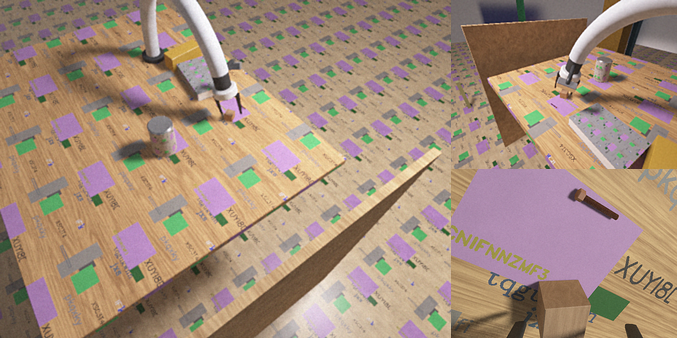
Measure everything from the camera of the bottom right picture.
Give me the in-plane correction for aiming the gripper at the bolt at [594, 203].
Right: 1.1 cm, up: 7.2 cm.
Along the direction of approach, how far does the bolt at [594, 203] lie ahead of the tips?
~2.0 cm.
